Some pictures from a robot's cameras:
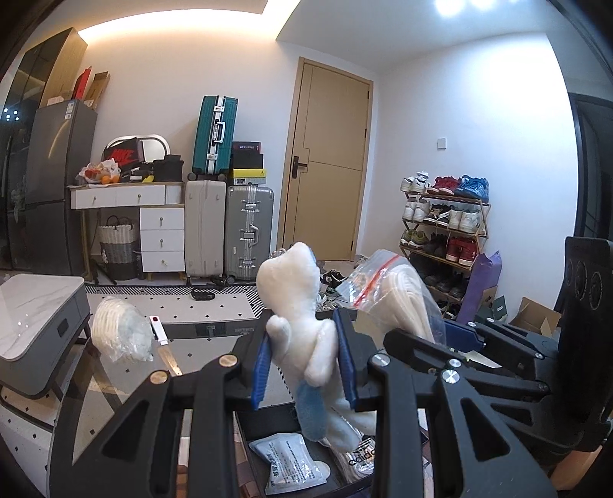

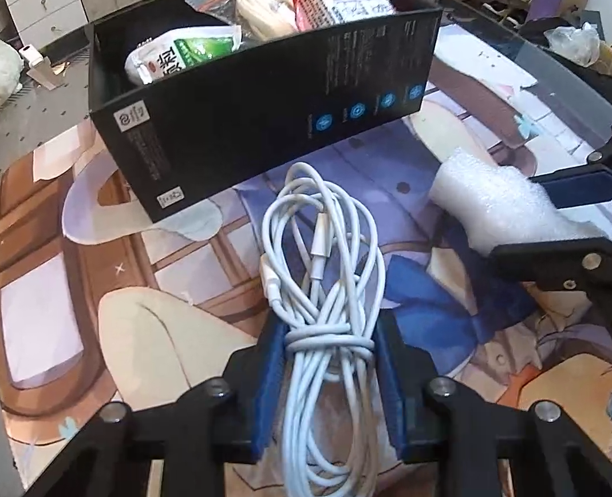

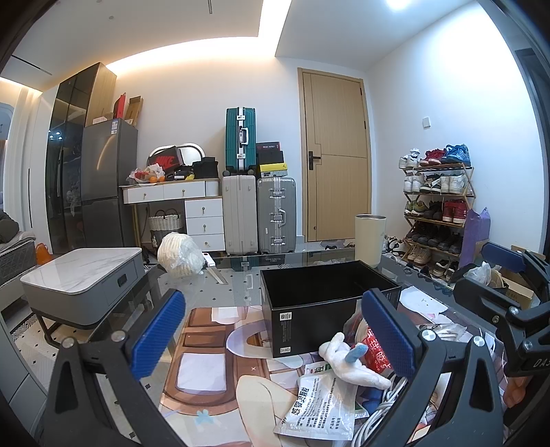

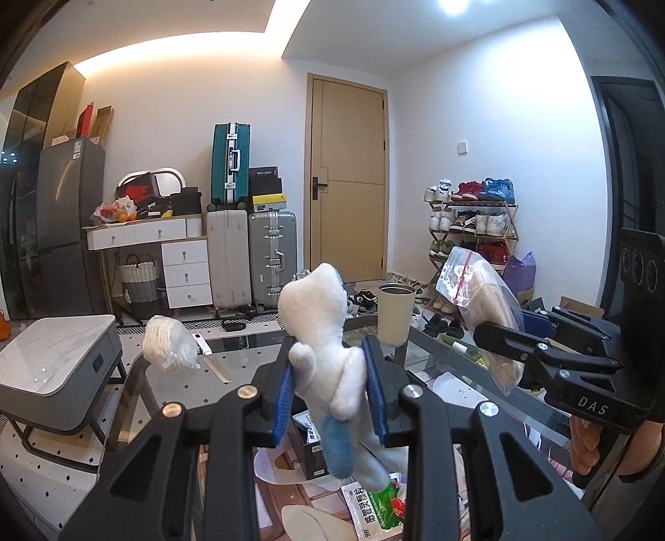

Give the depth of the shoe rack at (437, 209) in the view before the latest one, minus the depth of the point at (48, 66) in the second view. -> 1.00 m
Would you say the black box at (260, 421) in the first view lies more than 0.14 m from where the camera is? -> yes
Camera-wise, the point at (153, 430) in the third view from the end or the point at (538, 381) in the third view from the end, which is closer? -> the point at (153, 430) in the third view from the end
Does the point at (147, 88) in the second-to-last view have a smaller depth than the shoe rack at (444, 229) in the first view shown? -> no
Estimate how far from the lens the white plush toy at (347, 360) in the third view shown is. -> approximately 0.15 m
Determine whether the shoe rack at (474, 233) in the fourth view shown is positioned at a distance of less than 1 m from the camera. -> no
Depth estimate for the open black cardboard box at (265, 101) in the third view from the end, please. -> approximately 0.14 m
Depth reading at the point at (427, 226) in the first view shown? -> approximately 1.63 m
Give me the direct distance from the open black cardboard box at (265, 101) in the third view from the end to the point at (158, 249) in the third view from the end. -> approximately 0.09 m
